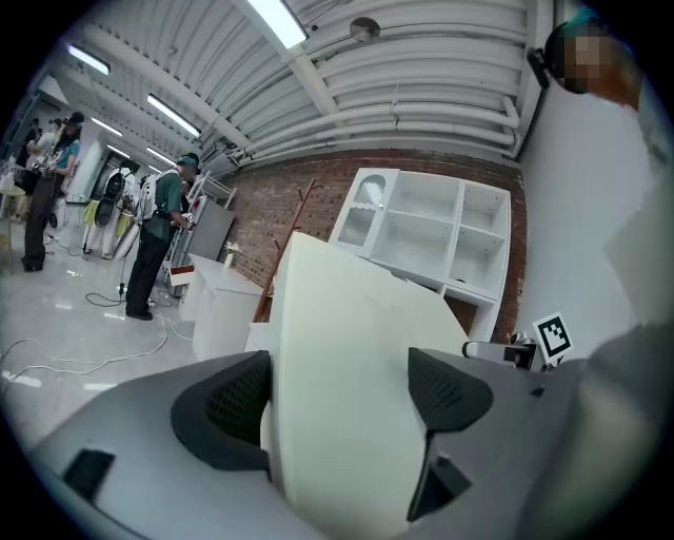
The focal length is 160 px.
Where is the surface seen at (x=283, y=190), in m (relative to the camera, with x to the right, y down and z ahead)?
(-0.732, -1.060, 1.897)

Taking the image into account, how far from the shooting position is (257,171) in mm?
2430

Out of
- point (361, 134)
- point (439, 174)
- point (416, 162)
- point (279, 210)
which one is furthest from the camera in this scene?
point (279, 210)

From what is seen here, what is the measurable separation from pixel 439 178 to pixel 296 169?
6.007 feet

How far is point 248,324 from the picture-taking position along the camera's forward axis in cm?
125.8

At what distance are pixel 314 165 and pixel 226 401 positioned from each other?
2.24 metres

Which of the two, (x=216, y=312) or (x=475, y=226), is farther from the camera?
(x=216, y=312)

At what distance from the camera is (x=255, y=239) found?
1.89 metres

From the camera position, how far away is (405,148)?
4.283 ft

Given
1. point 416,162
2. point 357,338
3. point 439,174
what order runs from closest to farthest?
point 357,338 → point 439,174 → point 416,162

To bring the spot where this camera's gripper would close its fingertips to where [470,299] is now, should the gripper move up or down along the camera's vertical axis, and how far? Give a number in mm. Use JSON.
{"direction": "down", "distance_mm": 93}

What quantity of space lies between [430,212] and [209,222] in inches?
106.54

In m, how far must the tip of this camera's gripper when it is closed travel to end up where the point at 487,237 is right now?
1.01

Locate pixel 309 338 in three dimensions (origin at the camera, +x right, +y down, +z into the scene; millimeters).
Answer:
(-16, 35, 78)

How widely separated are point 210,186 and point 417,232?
131.63 inches

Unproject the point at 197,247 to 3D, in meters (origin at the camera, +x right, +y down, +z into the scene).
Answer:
(-2.021, -0.339, 1.812)

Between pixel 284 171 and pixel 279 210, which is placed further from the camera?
pixel 284 171

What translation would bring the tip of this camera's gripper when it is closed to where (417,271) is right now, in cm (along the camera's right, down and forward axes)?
(38.7, -5.1, 65.1)

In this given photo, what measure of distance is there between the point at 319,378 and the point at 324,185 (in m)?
1.83

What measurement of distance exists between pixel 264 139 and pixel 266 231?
1.40m

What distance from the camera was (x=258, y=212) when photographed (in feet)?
6.63

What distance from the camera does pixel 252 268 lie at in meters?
1.78

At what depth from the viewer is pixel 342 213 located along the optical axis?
101.5cm

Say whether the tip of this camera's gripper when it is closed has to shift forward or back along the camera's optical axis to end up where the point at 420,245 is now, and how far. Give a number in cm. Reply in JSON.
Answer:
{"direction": "forward", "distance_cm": 88.0}

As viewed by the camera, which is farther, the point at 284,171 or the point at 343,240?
the point at 284,171

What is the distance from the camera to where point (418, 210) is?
1.05 metres

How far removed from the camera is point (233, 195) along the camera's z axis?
98.10 inches
